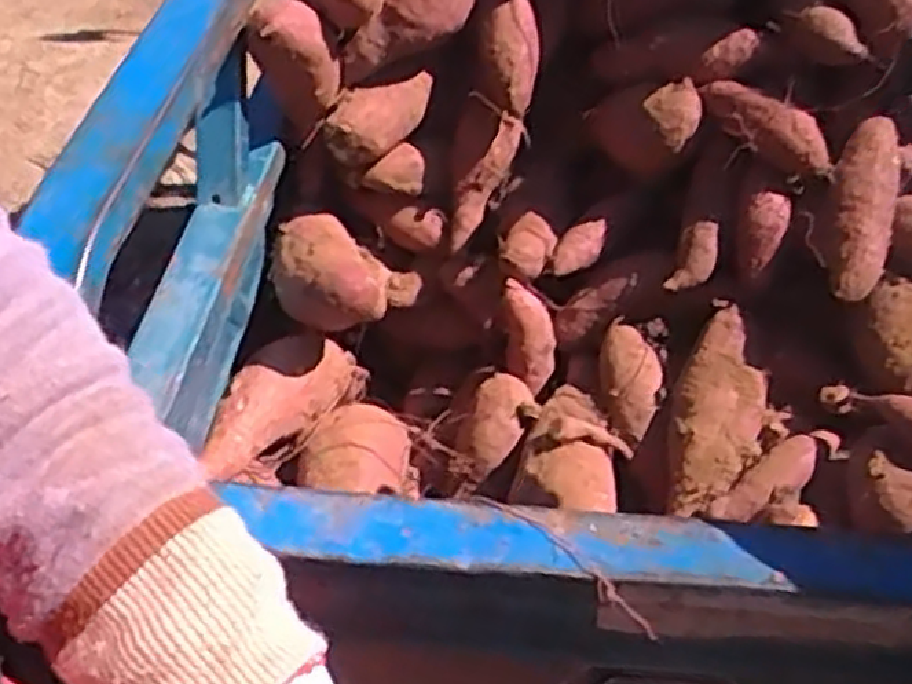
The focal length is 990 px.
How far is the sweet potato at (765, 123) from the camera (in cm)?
68.4
